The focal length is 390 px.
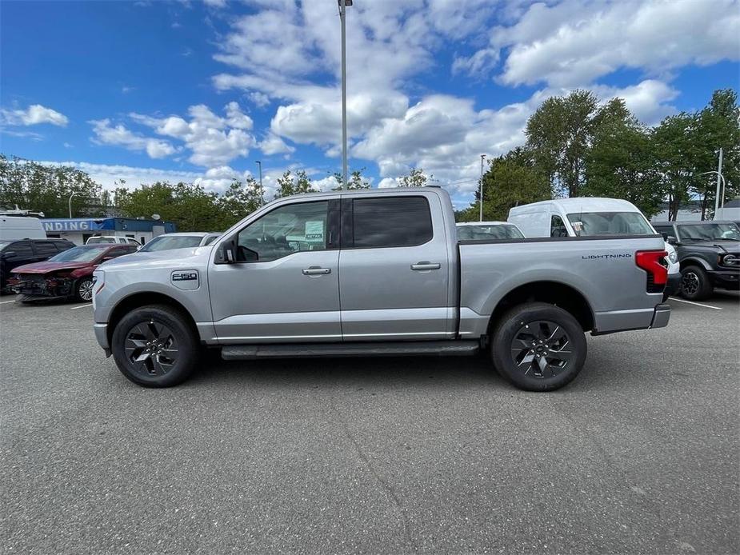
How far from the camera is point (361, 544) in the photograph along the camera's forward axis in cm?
204

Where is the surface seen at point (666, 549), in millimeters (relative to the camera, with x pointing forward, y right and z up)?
(1970, 1491, -1364)

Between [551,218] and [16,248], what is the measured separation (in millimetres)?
15473

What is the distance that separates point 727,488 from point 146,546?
3.38 m

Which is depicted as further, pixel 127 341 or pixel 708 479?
pixel 127 341

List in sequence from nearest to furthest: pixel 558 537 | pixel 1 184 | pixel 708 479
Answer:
1. pixel 558 537
2. pixel 708 479
3. pixel 1 184

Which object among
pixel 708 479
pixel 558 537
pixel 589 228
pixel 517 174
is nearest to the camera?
pixel 558 537

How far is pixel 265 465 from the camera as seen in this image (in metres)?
2.71

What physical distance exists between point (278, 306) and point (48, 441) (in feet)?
6.74

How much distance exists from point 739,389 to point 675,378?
50 cm

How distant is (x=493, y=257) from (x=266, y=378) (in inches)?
107

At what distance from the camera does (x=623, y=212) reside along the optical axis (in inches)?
362

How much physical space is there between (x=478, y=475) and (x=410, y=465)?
1.46 feet

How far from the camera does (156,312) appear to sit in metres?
3.94

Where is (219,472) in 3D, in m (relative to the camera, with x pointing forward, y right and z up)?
(2.65, -1.02, -1.32)

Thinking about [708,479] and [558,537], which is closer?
[558,537]

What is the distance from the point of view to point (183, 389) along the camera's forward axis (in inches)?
159

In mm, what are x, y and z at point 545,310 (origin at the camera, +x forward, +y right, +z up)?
(3732, 1668, -316)

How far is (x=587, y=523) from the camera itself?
2.15 m

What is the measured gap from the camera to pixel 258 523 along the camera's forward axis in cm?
218

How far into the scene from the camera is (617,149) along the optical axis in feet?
91.4

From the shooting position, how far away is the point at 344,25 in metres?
11.8

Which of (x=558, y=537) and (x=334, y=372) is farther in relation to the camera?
(x=334, y=372)
